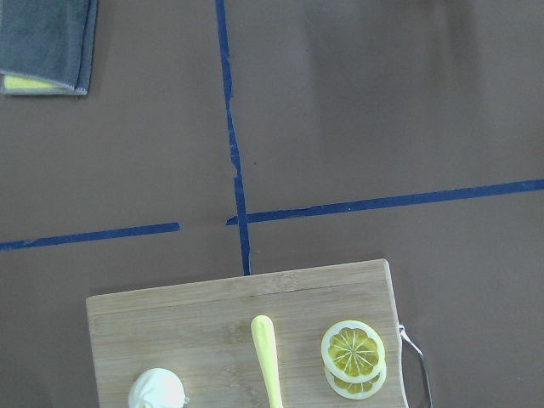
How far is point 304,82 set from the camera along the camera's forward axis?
0.41 meters

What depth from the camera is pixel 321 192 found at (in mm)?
407

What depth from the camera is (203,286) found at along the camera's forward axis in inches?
16.28

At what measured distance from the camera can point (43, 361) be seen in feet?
1.53

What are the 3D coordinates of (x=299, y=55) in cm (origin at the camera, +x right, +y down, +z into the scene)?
(2.8, -15.5, 41.3)

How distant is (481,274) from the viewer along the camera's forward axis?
1.235 ft

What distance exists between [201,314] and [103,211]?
6.61 inches

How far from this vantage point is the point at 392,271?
1.287 feet

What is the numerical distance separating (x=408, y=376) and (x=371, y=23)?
355 millimetres

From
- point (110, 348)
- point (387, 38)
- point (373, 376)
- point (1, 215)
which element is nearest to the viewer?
point (373, 376)

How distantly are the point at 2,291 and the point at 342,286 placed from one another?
0.41 meters

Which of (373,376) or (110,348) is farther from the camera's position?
(110,348)

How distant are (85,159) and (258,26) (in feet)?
0.82

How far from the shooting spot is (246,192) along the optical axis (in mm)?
422

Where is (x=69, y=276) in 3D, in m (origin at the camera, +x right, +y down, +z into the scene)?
(-0.240, 0.087, 0.463)

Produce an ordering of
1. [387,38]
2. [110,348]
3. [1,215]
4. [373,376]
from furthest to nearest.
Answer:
[1,215] → [110,348] → [387,38] → [373,376]

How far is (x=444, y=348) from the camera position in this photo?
382 mm

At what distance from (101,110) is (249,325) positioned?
29.7 cm

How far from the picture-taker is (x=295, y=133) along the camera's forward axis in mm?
413

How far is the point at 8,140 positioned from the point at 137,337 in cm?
29.1

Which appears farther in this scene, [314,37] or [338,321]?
[314,37]

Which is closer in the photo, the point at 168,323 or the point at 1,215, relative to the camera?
the point at 168,323

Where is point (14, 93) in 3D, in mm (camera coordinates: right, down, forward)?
(-312, -132, 474)
